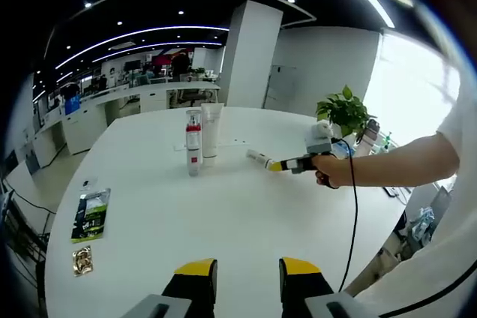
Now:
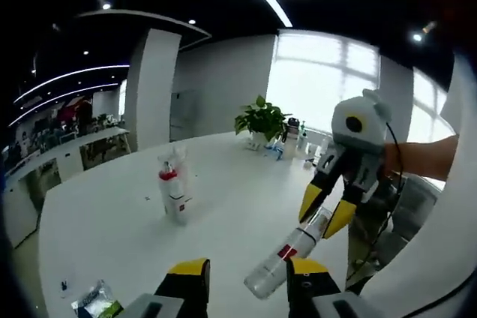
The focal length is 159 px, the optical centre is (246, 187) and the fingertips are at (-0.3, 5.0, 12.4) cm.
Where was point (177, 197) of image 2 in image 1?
[191, 149]
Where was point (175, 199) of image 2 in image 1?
[189, 150]
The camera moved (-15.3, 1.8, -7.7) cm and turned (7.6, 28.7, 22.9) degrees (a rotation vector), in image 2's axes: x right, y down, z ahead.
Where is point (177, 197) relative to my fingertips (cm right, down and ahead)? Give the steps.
In image 1: (191, 149)
Lens distortion: small
Without the rotation = (191, 149) rotated by (-7.6, -28.7, -22.9) degrees = (63, 214)
Disparity in x = 63 − 177 = -114 px
Pixels from centre = 63 − 246 = -183 px
Depth = (focal length × move right − pixels from centre × move ahead) / disparity = (159 × (-15.3) − (-183) × (-7.7)) / (-114) = (-2432.7 − 1409.1) / (-114) = -3841.8 / (-114) = 33.7 cm
Right of the camera ≈ -15.7 cm
Down from the camera ≈ 2.3 cm
From the fingertips = (right, down, depth) − fingertips = (-15.7, 2.3, 33.7) − (-0.3, 5.0, 12.4) = (-15.4, -2.7, 21.3) cm
Between the fingers? no
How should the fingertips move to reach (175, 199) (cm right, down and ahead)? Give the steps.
In image 1: (189, 150)
Lens distortion: small
Without the rotation = (189, 150) rotated by (-7.6, -28.7, -22.9) degrees = (59, 216)
Disparity in x = 59 − 175 = -116 px
Pixels from centre = 59 − 246 = -187 px
Depth = (focal length × move right − pixels from centre × move ahead) / disparity = (159 × (-15.3) − (-187) × (-7.7)) / (-116) = (-2432.7 − 1439.9) / (-116) = -3872.6 / (-116) = 33.4 cm
Right of the camera ≈ -16.1 cm
Down from the camera ≈ 2.8 cm
From the fingertips = (right, down, depth) − fingertips = (-16.1, 2.8, 33.4) − (-0.3, 5.0, 12.4) = (-15.8, -2.2, 21.0) cm
Between the fingers? no
